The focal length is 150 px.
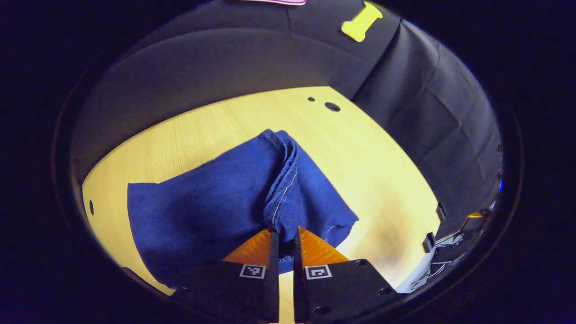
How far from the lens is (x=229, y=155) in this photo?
0.20 metres

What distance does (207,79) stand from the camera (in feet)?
0.62

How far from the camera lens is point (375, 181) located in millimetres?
278

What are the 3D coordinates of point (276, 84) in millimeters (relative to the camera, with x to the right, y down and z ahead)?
(-31, -242, 323)

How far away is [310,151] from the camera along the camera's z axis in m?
0.27

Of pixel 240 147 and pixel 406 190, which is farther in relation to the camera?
pixel 406 190

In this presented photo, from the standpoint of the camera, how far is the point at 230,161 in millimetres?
194

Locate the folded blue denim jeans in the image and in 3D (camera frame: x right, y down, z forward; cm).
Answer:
(234, 202), at (-6.7, 5.3, 16.6)

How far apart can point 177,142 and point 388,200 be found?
469 millimetres

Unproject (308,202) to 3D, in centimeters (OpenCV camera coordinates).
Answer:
(2.9, 5.7, 18.6)

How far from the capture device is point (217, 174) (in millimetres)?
177

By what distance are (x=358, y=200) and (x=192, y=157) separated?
12.55 inches

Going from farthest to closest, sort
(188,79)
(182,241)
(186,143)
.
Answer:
(186,143) → (188,79) → (182,241)

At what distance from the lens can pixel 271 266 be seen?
6.9 centimetres

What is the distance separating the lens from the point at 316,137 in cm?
29.9

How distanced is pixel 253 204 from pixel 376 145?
36.8cm

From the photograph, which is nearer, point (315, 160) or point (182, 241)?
point (182, 241)

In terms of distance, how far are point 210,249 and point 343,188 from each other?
241 millimetres

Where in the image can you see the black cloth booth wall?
(427, 112)
